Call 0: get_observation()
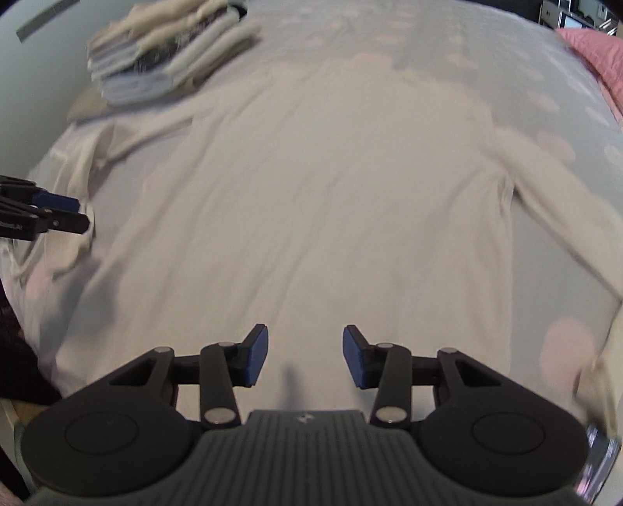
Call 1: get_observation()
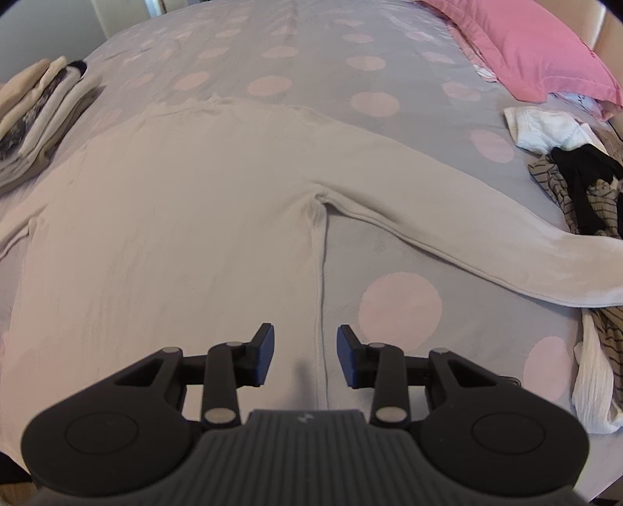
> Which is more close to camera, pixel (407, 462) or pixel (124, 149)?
pixel (407, 462)
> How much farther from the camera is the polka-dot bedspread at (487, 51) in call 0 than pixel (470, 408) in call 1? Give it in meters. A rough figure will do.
0.39 m
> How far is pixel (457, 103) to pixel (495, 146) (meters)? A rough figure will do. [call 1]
0.11 m
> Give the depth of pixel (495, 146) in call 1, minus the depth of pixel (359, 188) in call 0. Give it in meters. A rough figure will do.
0.05 m
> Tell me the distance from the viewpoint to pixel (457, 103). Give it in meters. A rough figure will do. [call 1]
0.38 m
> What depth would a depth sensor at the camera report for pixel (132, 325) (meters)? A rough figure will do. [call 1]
0.24 m
